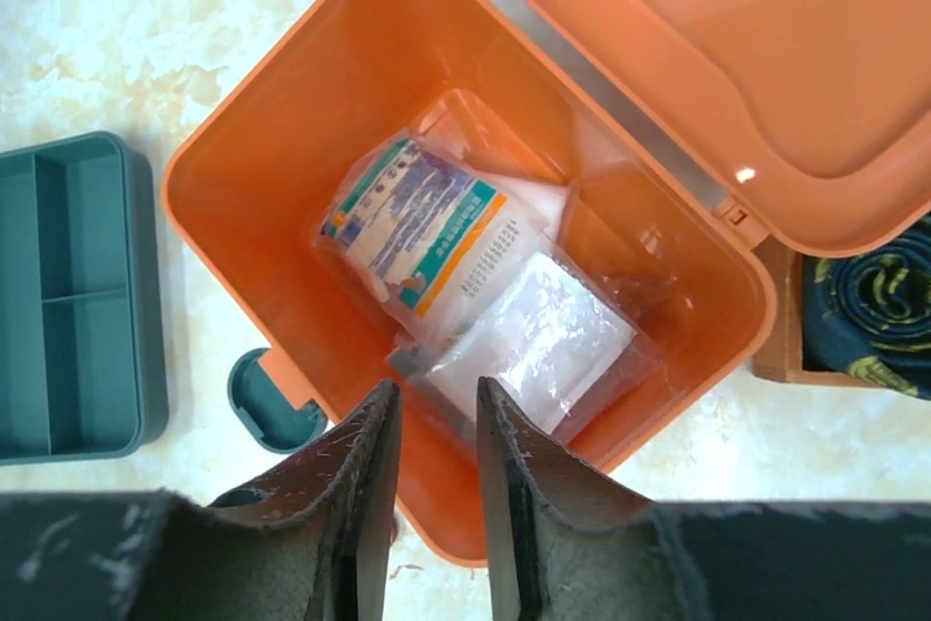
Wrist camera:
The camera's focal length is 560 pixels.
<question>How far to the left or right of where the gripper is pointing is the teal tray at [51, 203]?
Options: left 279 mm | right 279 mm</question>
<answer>left 279 mm</answer>
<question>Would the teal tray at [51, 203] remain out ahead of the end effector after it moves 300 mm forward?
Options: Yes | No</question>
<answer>No</answer>
